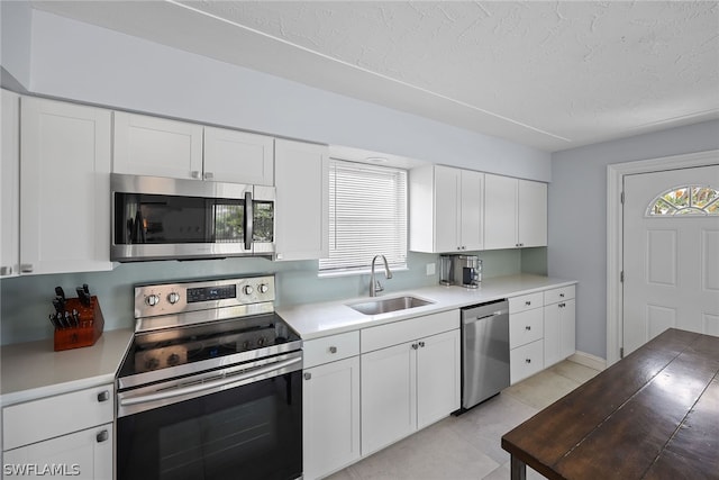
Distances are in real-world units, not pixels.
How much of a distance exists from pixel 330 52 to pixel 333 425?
2170 mm

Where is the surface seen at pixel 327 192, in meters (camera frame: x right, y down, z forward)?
(-0.23, -0.34, 2.12)

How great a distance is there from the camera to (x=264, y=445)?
1562mm

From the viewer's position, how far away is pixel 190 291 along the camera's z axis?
187 centimetres

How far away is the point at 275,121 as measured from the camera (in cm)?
190

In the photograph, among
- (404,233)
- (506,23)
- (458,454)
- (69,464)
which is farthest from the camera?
(404,233)

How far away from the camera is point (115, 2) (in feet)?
4.28

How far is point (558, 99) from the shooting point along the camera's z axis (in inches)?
88.3

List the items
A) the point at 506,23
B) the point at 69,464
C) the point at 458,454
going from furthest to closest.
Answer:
the point at 458,454 > the point at 506,23 > the point at 69,464

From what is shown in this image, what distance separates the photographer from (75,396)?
1171 millimetres

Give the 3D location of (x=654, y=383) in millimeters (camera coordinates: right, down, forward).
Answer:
(1397, 681, 1410)

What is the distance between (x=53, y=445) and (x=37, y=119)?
1347 millimetres

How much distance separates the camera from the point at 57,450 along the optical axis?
1146 millimetres

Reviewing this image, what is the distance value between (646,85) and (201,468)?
348cm

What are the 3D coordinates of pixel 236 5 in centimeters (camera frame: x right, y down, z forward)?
(-55, -104, 132)

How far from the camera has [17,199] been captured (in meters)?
1.28

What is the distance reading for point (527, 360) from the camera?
9.73 ft

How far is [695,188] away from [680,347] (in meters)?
1.80

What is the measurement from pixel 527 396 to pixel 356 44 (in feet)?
10.6

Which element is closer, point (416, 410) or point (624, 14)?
point (624, 14)

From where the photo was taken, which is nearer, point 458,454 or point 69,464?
point 69,464

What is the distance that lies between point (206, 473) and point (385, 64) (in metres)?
2.34

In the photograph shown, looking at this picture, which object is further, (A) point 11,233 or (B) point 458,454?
(B) point 458,454
